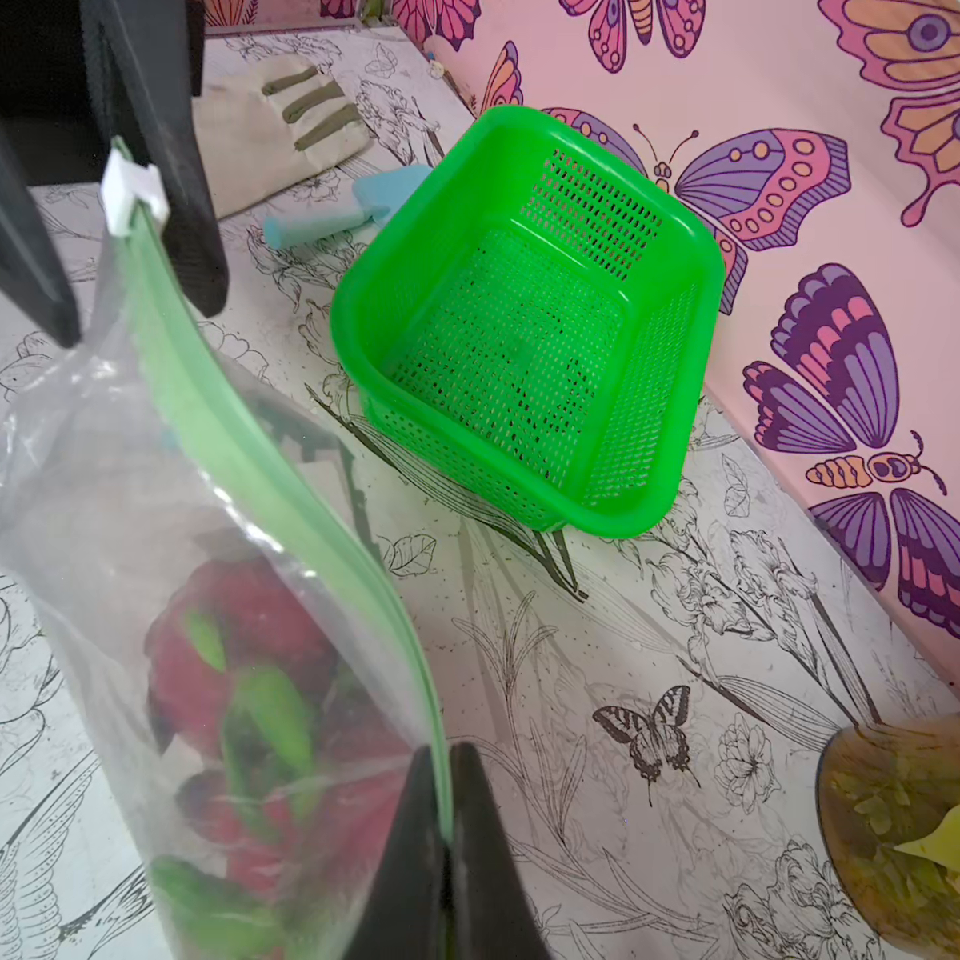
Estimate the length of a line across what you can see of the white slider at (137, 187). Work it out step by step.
Physical span ≈ 1.3 cm
Opposite edges: (101, 195), (162, 182)
Span in the image = sqrt((162 - 101)^2 + (195 - 182)^2) = 62 px
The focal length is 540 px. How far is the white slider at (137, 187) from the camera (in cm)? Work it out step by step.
Depth = focal length * physical span / span in the image = 540 * 1.3 / 62 = 11.3 cm
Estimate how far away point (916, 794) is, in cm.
36.5
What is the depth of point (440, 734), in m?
0.088
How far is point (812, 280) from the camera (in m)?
0.498
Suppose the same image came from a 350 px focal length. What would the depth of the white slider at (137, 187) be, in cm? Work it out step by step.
Depth = focal length * physical span / span in the image = 350 * 1.3 / 62 = 7.3 cm
